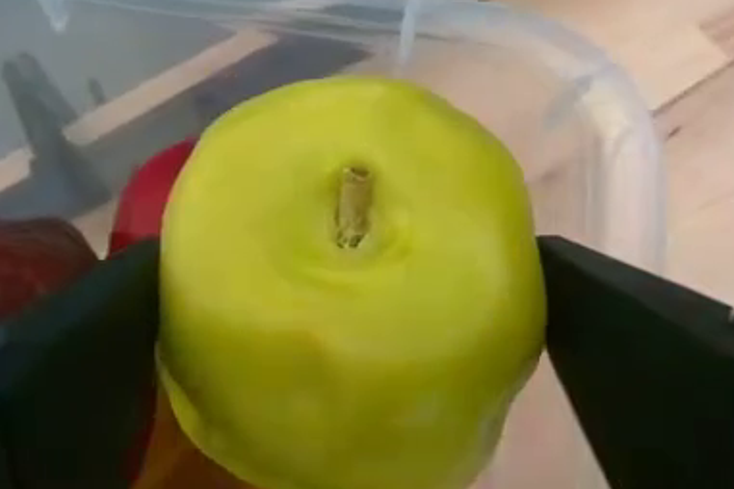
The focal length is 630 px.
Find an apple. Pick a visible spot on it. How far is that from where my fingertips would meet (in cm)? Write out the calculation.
Where the fingertips would meet: pixel (354, 263), depth ≈ 11.0 cm
Apple: pixel (347, 274), depth ≈ 8.8 cm
Forward = object depth − fingertip depth = 8.8 − 11.0 = -2.2 cm
Right of the fingertips ≈ -0.3 cm
Down from the fingertips ≈ -0.2 cm
Distance = √(forward² + right² + down²) = √((-2.2)² + (-0.3)² + (-0.2)²) = 2.2 cm
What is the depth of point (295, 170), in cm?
9.6
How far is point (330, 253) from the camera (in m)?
0.091
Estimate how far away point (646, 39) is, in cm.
29.5
